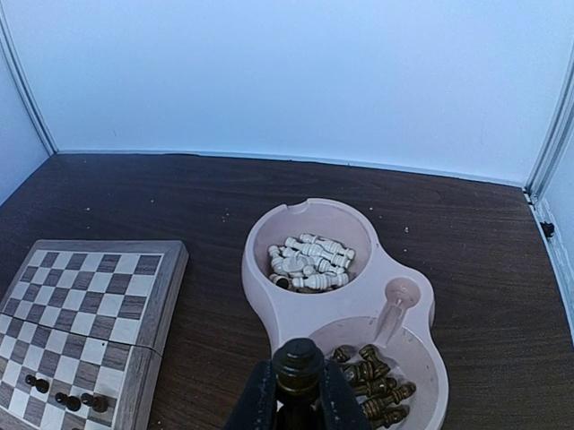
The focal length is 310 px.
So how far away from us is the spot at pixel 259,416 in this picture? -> about 0.061 m
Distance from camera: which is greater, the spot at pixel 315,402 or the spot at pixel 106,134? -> the spot at pixel 106,134
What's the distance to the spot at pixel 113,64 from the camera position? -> about 0.491 m
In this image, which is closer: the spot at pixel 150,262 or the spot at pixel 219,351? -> the spot at pixel 219,351
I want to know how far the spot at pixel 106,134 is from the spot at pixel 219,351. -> about 0.602 m
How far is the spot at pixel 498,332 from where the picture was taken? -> about 0.257 m
